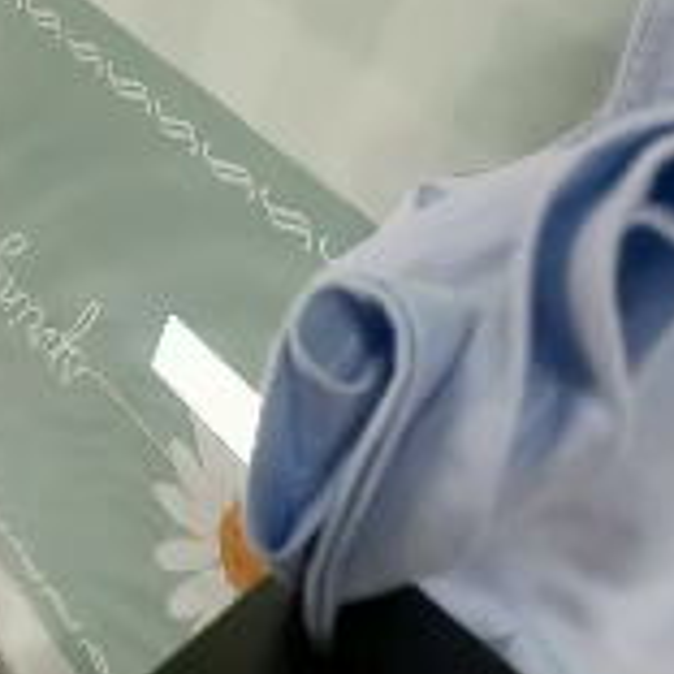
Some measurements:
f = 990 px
Operator: The spot at (71, 84) closer than 1000 mm to the lens?
Options: Yes | No
Robot: Yes
Operator: distance from the spot at (494, 75) to the spot at (6, 45)?
Options: 291 mm | 448 mm
Robot: 291 mm
Operator: Which one is more distant from the lens: the spot at (494, 75) or the spot at (92, 19)?
Options: the spot at (494, 75) | the spot at (92, 19)
Robot: the spot at (92, 19)
Operator: Is the spot at (149, 88) nearer the camera than the spot at (6, 192), or is it the reverse?
Options: the spot at (149, 88) | the spot at (6, 192)
Robot: the spot at (149, 88)
Operator: What's the distance between the spot at (92, 19) and the spot at (6, 192)?
Options: 108 mm | 69 mm
Robot: 108 mm
Operator: How far does the camera sit from the spot at (6, 45)?
Options: 490 mm | 238 mm | 1008 mm
Robot: 490 mm
Operator: Less than 250 mm between the lens and the spot at (49, 347)?
Options: Yes | No
Robot: No
Operator: How far are the spot at (149, 88) and the spot at (71, 84) from each other?
Options: 42 mm | 30 mm | 60 mm
Robot: 60 mm
